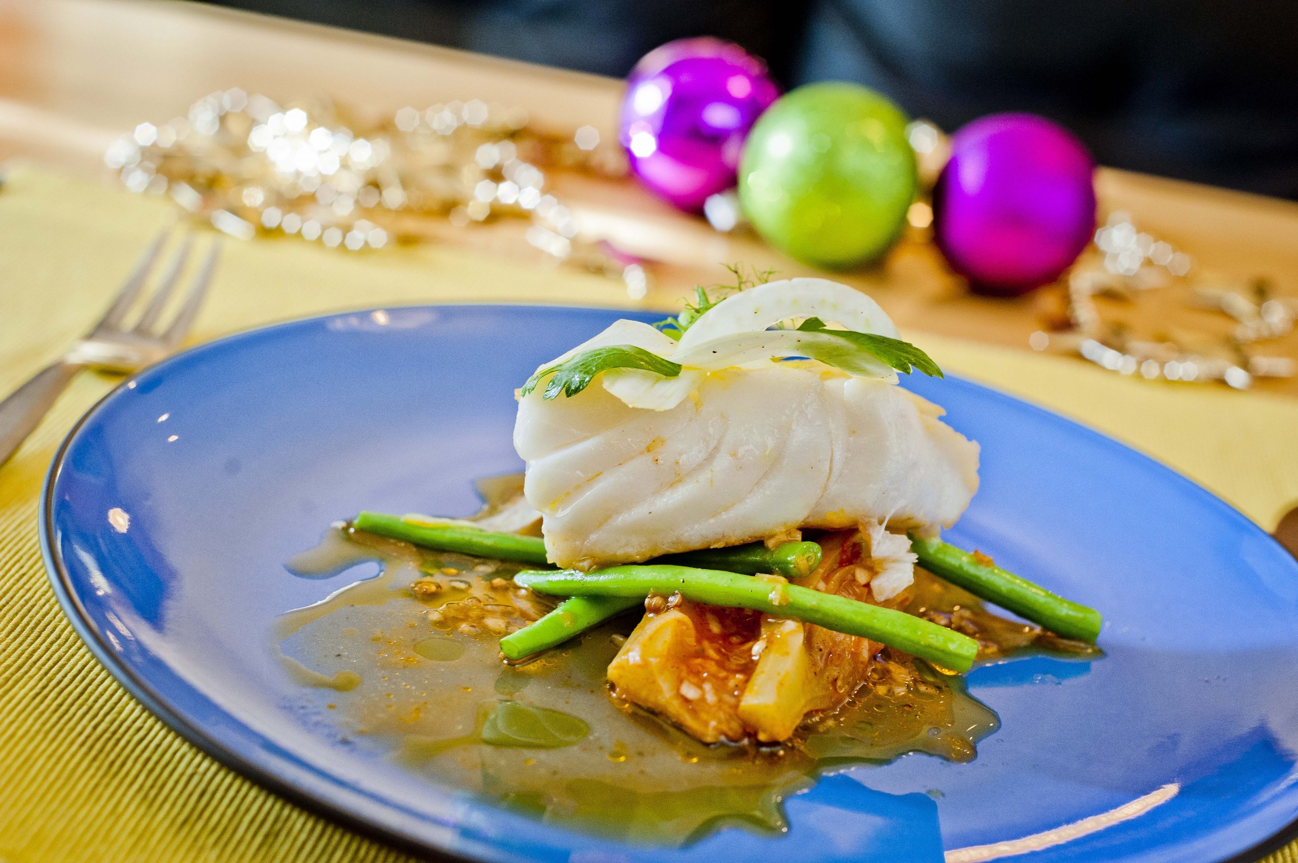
> Of the white cod fillet and the green christmas bauble at (x=828, y=174), which lies nearer to the camera?
The white cod fillet is in front.
> Quick one: the magenta christmas bauble at (x=1014, y=202) or the green bean at (x=767, y=602), which is farther out from the camera?
The magenta christmas bauble is farther.
> Which is closest to the camera between pixel (x=899, y=450) and pixel (x=343, y=657)?
Pixel (x=343, y=657) is closer.
> Given 60 cm, is pixel (x=343, y=605) nearer the camera than that? Reply YES or NO.
YES.
